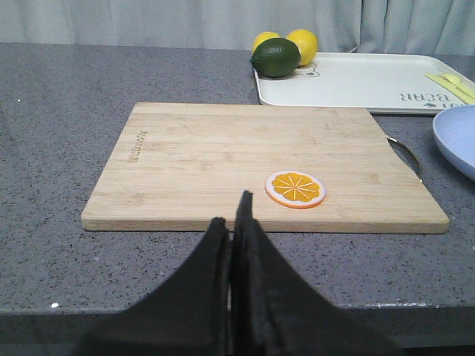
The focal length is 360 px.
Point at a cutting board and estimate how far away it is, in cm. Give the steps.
Location: (182, 165)
Edge pixels: (105, 166), (409, 169)
Size in pixels = √((409 - 105)² + (169 - 166)²) = 304 px
Actual size ≈ 32.3 cm
Distance from the camera = focal length · actual size / size in pixels = 360 · 32.3 / 304 = 38.2 cm
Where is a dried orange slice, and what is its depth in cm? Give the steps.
Location: (294, 189)
Edge pixels: (265, 182), (324, 196)
Size in pixels = √((324 - 265)² + (196 - 182)²) = 61 px
Actual size ≈ 5.7 cm
Distance from the camera = focal length · actual size / size in pixels = 360 · 5.7 / 61 = 33.6 cm
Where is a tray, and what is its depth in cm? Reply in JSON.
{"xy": [381, 83], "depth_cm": 65.0}
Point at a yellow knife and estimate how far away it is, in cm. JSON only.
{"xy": [464, 98], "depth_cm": 59.6}
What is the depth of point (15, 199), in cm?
35.5
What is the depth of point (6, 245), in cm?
30.6
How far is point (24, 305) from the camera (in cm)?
26.0
